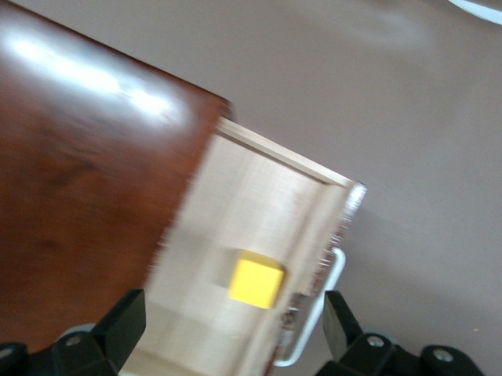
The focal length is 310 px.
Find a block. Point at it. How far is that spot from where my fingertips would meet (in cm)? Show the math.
Where the fingertips would meet: pixel (234, 306), depth ≈ 16.4 cm
Block: pixel (255, 282), depth ≈ 34.9 cm
Forward = object depth − fingertip depth = 34.9 − 16.4 = 18.5 cm
Right of the fingertips ≈ 1.2 cm
Down from the fingertips ≈ 4.2 cm
Distance = √(forward² + right² + down²) = √(18.5² + 1.2² + 4.2²) = 19.0 cm
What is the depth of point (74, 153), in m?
0.300
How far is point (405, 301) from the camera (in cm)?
51.7
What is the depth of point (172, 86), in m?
0.298
